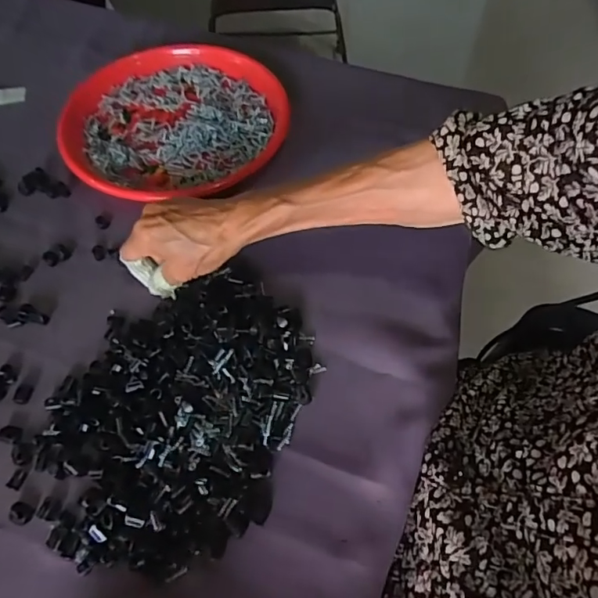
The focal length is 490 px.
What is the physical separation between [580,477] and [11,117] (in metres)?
0.640

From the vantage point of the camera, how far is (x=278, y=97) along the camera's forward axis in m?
0.552

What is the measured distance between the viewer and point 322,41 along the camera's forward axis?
1415mm

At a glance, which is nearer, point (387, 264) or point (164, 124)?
point (387, 264)

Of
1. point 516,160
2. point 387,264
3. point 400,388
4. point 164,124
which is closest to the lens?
point 516,160

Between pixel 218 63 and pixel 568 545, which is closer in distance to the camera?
pixel 568 545

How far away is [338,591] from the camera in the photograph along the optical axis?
12.74 inches

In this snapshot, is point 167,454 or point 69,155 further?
point 69,155

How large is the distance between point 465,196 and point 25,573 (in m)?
0.388

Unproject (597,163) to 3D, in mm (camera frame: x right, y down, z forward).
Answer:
(168, -76, 278)

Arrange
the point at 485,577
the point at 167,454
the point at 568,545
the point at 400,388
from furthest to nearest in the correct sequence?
the point at 400,388 > the point at 167,454 > the point at 485,577 > the point at 568,545

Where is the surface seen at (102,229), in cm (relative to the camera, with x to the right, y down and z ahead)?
(-19.3, -6.8, 48.5)

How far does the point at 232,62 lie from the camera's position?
581mm

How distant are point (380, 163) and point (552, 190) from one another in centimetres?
11.4

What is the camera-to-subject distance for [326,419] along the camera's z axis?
385mm

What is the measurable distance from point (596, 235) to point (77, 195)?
0.461 meters

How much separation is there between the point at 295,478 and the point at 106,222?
1.007 ft

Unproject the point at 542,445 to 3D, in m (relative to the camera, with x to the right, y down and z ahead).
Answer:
(0.149, 0.090, 0.302)

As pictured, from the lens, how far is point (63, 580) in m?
0.330

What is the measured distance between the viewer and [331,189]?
1.187 feet

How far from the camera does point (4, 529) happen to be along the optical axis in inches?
13.71

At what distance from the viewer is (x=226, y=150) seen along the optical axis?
1.734ft

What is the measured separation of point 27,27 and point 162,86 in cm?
24.9
